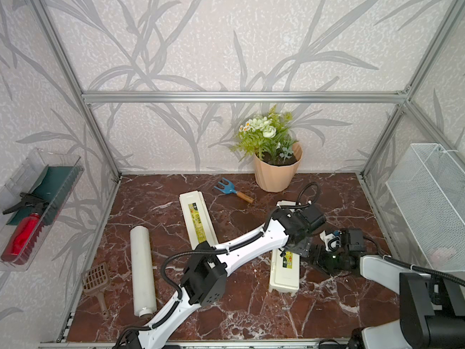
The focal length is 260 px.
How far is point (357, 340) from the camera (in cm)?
67.2
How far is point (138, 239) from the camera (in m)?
0.954
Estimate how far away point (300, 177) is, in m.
1.213
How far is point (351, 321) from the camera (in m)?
0.823
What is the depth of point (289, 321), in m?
0.822
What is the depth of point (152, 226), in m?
1.049
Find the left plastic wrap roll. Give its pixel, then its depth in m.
(142, 269), 0.883 m
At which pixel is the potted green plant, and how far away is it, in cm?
(277, 161), 111.1 cm
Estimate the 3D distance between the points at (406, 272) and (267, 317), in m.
0.468
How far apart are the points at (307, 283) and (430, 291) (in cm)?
43.5
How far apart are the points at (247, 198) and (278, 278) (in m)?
0.393
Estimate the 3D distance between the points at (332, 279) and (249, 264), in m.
0.293
